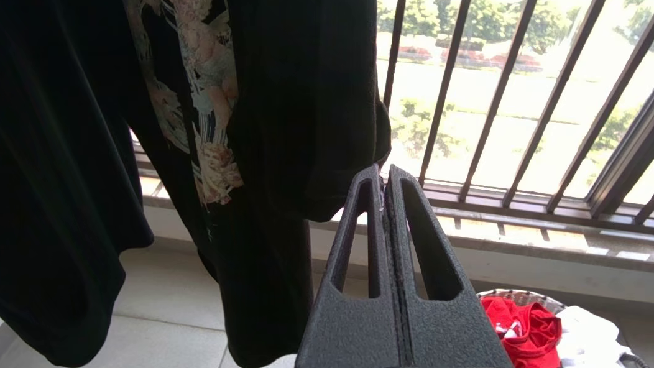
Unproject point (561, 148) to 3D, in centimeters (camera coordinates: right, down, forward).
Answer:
(60.4, -9.3, 101.2)

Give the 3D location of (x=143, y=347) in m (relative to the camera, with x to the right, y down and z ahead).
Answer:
(-0.517, 0.460, 1.139)

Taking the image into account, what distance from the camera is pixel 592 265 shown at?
1097 millimetres

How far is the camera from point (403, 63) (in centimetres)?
91.8

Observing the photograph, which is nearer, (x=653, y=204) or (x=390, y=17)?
(x=390, y=17)

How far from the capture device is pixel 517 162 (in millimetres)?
1065

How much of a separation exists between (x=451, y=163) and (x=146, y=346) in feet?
3.265

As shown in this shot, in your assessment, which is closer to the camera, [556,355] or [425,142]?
[556,355]

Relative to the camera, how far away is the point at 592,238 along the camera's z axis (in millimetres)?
1100

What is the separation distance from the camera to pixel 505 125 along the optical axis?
988 millimetres

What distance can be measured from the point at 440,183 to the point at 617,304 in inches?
27.69

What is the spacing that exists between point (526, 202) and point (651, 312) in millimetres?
585

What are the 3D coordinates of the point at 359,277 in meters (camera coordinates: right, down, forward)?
(0.104, 0.306, 1.308)

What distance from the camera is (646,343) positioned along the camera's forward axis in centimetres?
115.1

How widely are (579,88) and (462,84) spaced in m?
0.264

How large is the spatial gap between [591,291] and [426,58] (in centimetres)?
89.5

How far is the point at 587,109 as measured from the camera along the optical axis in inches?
36.44

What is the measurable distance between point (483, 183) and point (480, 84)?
1.074ft

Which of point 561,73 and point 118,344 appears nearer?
point 561,73

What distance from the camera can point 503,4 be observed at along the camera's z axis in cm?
79.4

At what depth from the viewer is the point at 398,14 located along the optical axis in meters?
0.833
